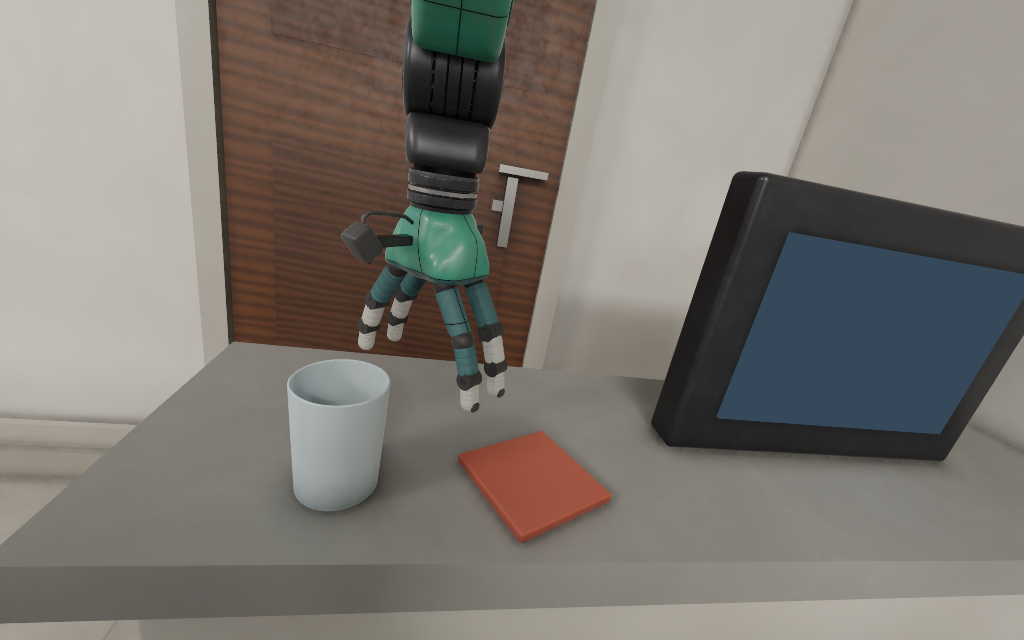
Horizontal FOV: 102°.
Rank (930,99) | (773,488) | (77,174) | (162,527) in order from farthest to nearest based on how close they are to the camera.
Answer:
(77,174)
(930,99)
(773,488)
(162,527)

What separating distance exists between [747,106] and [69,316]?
7.123 ft

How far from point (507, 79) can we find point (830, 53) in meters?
1.031

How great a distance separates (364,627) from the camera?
453mm

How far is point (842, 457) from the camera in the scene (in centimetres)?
66.2

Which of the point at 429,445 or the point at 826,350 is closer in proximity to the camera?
the point at 429,445

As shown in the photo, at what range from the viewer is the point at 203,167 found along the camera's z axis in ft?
3.594

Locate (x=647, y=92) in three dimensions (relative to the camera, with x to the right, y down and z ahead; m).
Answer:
(0.409, -0.687, 1.264)

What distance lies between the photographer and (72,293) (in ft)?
4.036

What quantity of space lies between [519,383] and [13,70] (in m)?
1.471

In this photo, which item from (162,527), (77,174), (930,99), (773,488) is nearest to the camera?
(162,527)

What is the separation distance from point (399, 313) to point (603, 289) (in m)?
1.122

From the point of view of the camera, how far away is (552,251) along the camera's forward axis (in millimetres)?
1316

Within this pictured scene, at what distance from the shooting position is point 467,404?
1.183 feet

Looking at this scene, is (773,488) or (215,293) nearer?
(773,488)

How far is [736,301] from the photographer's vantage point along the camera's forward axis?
0.526m

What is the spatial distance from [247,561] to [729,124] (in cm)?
157.6

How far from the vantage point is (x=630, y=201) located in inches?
54.22

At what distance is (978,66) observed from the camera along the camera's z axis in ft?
3.078

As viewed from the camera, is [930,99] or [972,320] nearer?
[972,320]

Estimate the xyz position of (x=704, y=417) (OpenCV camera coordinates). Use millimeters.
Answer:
(270, 137, 586)

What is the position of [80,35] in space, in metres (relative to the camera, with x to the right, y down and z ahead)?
(-1.057, -0.697, 1.026)

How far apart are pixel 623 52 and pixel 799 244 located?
988 millimetres
